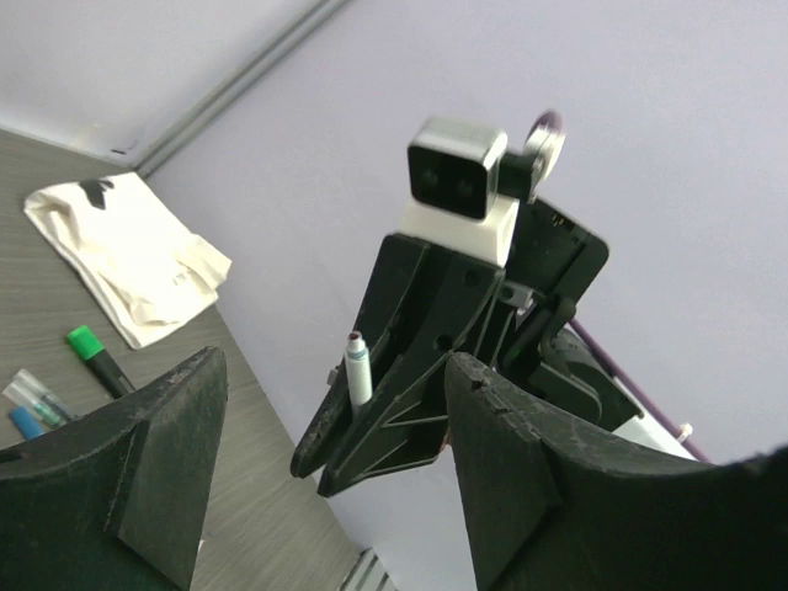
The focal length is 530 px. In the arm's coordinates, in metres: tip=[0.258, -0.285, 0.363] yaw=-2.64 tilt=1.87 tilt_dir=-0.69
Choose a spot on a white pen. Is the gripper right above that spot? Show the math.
White pen: pixel (356, 353)
Where the gripper would land: below the picture
Offset right in the picture ≈ 0.027 m
Offset up in the picture ≈ 0.055 m
Picture right, in the arm's axes = (cos(yaw), sin(yaw)) = (cos(-2.64), sin(-2.64)) = (-0.877, -0.481)
Picture up, in the arm's axes = (-sin(yaw), cos(yaw)) = (0.481, -0.877)
Move = offset right × picture right + offset up × picture up = 0.027 × (-0.877, -0.481) + 0.055 × (0.481, -0.877) = (0.003, -0.061) m
Goal = tip + move = (0.258, -0.285) + (0.003, -0.061) = (0.261, -0.346) m
Length of the move = √(0.003² + (-0.061)²) = 0.061 m
Lined up (within 0.02 m)? 0.061 ≥ 0.02, so no
